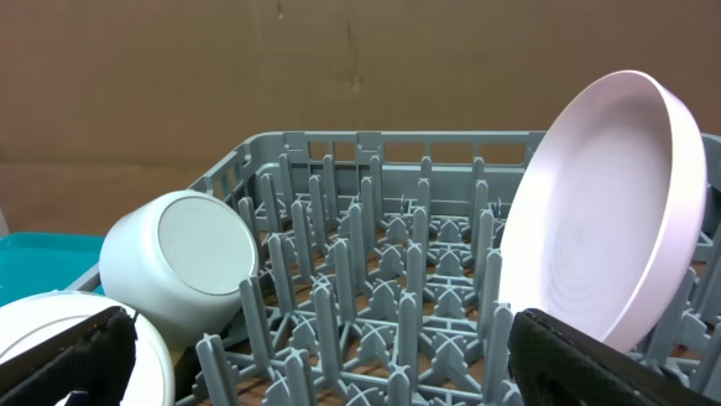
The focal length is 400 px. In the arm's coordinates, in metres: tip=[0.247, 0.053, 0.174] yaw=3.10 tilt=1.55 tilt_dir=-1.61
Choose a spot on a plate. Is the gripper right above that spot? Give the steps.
Plate: at (604, 208)
Where the gripper would land: below the image
Gap right in the image ≈ 0.167 m
Gap up in the image ≈ 0.144 m
Image right, in the arm's axes = (cos(yaw), sin(yaw)) = (cos(3.10), sin(3.10)) = (-0.999, 0.042)
Image up, in the arm's axes = (-sin(yaw), cos(yaw)) = (-0.042, -0.999)
Move = gap right * image right + gap up * image up = 0.167 * (-0.999, 0.042) + 0.144 * (-0.042, -0.999) = (-0.173, -0.137) m
Target = tip + move = (0.247, 0.053) + (-0.173, -0.137) = (0.074, -0.084) m
Distance to move = sqrt((-0.173)^2 + (-0.137)^2) = 0.221 m
Lined up (within 0.02 m)? 0.221 >= 0.02, so no
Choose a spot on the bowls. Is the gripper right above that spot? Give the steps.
Bowls: at (183, 258)
Where the gripper would land: below the image
Gap right in the image ≈ -0.101 m
Gap up in the image ≈ 0.151 m
Image right, in the arm's axes = (cos(yaw), sin(yaw)) = (cos(3.10), sin(3.10)) = (-0.999, 0.042)
Image up, in the arm's axes = (-sin(yaw), cos(yaw)) = (-0.042, -0.999)
Move = gap right * image right + gap up * image up = -0.101 * (-0.999, 0.042) + 0.151 * (-0.042, -0.999) = (0.095, -0.155) m
Target = tip + move = (0.247, 0.053) + (0.095, -0.155) = (0.342, -0.102) m
Distance to move = sqrt(0.095^2 + (-0.155)^2) = 0.182 m
Lined up (within 0.02 m)? 0.182 >= 0.02, so no
